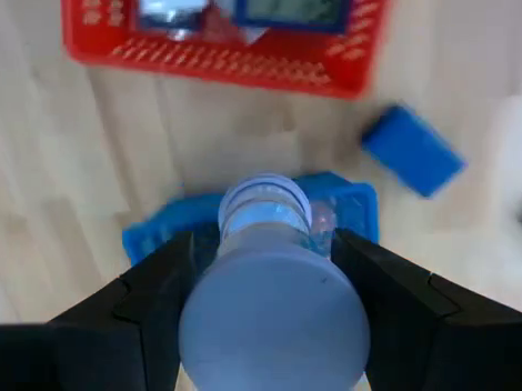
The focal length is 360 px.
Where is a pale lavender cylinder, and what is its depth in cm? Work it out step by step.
Position in the image: (270, 291)
Edge pixels: (198, 282), (350, 282)
Apparent span = 350 - 198 = 152 px
Real span ≈ 3.2 cm
Depth = focal length × real span / apparent span = 360 × 3.2 / 152 = 7.6 cm
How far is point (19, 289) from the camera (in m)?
0.32
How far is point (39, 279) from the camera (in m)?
0.31
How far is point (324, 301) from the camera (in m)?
0.08
